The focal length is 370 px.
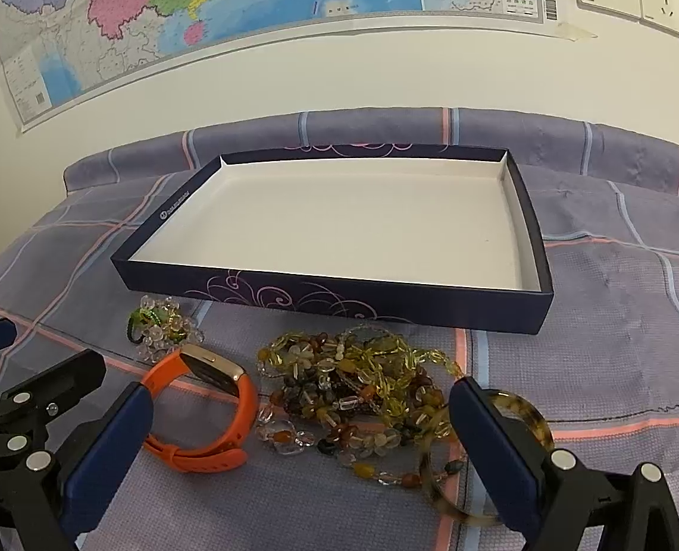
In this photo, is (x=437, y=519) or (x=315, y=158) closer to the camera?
(x=437, y=519)

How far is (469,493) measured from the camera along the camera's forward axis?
12.6 centimetres

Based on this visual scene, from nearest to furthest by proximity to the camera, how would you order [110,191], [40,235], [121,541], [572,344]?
1. [121,541]
2. [572,344]
3. [40,235]
4. [110,191]

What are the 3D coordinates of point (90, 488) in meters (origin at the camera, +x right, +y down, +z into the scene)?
(-0.054, 0.048, 0.057)

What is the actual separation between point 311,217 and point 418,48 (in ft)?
0.766

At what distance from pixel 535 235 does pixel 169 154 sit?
468 millimetres

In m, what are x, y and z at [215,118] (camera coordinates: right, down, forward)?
(-0.163, -0.215, 0.442)

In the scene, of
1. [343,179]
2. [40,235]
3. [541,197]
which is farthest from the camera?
[40,235]

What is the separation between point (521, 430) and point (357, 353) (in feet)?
0.327

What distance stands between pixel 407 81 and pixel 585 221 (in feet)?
0.795

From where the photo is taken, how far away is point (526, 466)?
6.7cm

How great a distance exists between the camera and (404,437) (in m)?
0.145

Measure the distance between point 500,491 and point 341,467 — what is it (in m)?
0.087

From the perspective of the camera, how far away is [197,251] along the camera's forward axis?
0.283 meters

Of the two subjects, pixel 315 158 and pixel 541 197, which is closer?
pixel 541 197

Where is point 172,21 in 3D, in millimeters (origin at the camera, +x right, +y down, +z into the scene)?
(-206, -337, 354)

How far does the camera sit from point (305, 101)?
0.406m

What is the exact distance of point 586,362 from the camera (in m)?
0.161

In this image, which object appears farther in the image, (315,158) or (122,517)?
(315,158)

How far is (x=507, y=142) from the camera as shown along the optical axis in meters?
0.355

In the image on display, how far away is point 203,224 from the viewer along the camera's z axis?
0.316 meters

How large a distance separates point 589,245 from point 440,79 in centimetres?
24.2

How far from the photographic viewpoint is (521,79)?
12.89 inches
